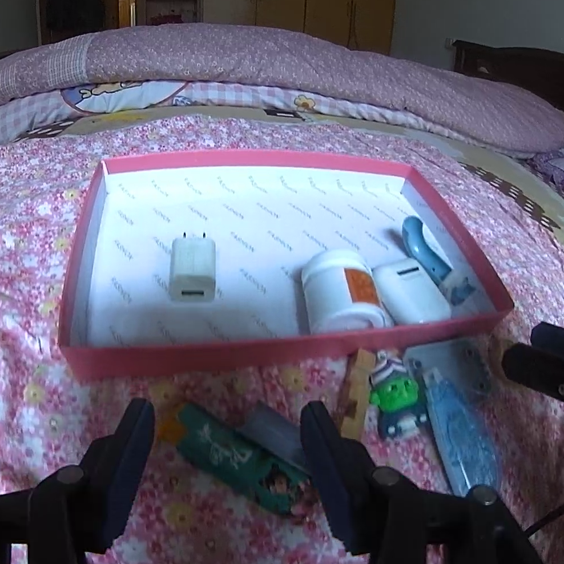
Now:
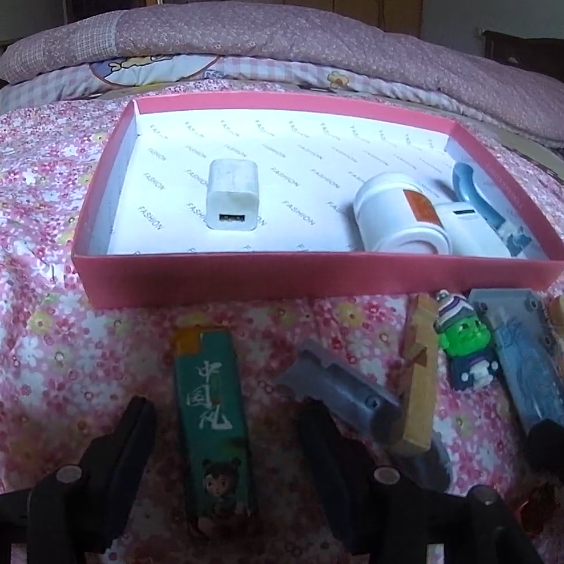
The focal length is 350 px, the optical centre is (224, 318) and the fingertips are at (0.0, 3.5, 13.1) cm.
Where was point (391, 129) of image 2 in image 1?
[348, 177]
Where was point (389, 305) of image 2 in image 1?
[329, 368]
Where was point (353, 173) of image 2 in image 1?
[306, 232]
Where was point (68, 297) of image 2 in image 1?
[55, 368]
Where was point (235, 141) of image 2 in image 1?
[198, 201]
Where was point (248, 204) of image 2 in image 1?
[206, 283]
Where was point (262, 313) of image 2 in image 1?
[218, 382]
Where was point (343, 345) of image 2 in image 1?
[287, 407]
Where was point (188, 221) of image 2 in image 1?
[154, 294]
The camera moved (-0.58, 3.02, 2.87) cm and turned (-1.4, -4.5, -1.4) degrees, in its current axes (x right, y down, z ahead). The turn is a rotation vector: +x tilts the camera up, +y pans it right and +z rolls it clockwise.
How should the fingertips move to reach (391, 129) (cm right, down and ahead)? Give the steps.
Same point in image 1: (348, 177)
Lens distortion: too large to triangulate
Estimated depth ≈ 24.0 cm
Right of the camera ≈ 14.1 cm
Down from the camera ≈ -16.0 cm
Offset = (right, down, depth) − fingertips = (14.1, -16.0, 24.0) − (0.0, 3.5, 13.1) = (14.1, -19.5, 10.9) cm
Between the fingers? no
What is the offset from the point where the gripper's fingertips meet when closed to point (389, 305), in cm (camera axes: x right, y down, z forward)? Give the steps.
Same point in image 1: (329, 368)
Lens distortion: too large to triangulate
Estimated depth ≈ 14.9 cm
Right of the camera ≈ 7.6 cm
Down from the camera ≈ -0.6 cm
Offset = (right, down, depth) − fingertips = (7.6, -0.6, 14.9) − (0.0, 3.5, 13.1) = (7.6, -4.1, 1.8) cm
Between the fingers? no
